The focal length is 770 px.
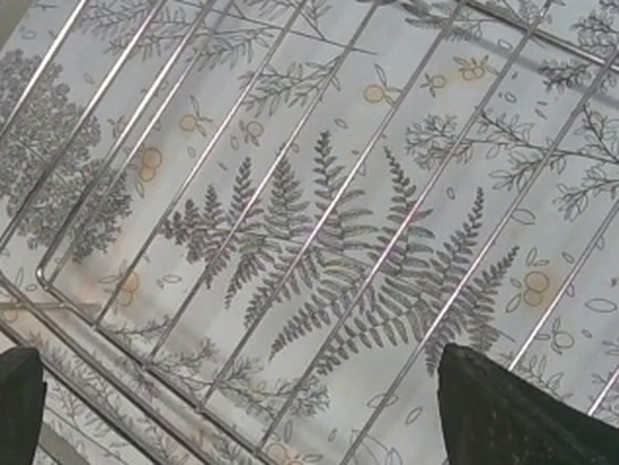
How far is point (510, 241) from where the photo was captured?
311 millimetres

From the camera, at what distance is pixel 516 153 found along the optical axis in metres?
0.319

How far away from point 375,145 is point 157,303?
0.120 m

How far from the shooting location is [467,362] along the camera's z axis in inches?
5.34

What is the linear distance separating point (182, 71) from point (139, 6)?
0.047 metres

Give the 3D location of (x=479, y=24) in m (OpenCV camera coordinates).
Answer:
(0.072, -0.088, 0.336)

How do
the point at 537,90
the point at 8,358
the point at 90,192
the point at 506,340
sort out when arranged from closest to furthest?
1. the point at 8,358
2. the point at 506,340
3. the point at 537,90
4. the point at 90,192

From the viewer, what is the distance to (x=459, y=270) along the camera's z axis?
1.028ft

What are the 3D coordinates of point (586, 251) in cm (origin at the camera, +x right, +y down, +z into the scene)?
(10.5, 0.7, 30.1)

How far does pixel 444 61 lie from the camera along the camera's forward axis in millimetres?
336

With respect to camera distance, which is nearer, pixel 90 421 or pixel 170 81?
pixel 90 421

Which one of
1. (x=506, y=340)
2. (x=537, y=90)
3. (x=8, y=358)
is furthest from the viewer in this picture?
(x=537, y=90)

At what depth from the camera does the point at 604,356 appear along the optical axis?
0.958 feet

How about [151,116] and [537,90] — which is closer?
[537,90]

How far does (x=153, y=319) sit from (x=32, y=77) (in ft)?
0.487

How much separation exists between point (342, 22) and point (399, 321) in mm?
138

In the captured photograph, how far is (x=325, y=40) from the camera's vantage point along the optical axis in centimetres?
35.4

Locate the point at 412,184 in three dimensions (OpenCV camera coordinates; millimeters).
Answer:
(43, -20, 327)

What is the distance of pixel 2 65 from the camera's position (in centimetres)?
40.2

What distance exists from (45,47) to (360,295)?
0.217 metres

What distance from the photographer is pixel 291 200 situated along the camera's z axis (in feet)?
1.114

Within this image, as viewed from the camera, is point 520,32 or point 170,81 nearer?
point 520,32
